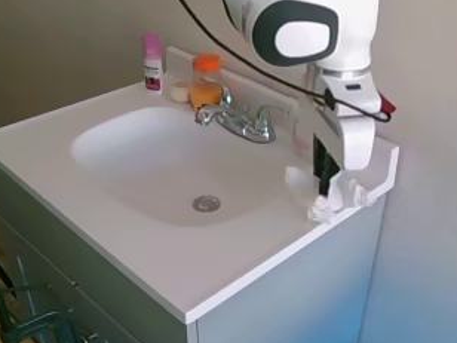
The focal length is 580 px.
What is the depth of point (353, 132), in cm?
76.2
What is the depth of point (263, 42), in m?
0.708
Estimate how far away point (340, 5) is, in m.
0.715
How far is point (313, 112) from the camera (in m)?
0.874
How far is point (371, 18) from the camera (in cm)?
73.9
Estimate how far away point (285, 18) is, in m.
0.690
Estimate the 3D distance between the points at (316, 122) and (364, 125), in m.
0.117
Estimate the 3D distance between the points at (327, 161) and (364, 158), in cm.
8.9
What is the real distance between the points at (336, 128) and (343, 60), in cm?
9.3
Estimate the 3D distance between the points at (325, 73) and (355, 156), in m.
0.117
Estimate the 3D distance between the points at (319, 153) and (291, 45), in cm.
22.8
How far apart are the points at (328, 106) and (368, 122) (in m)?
0.057
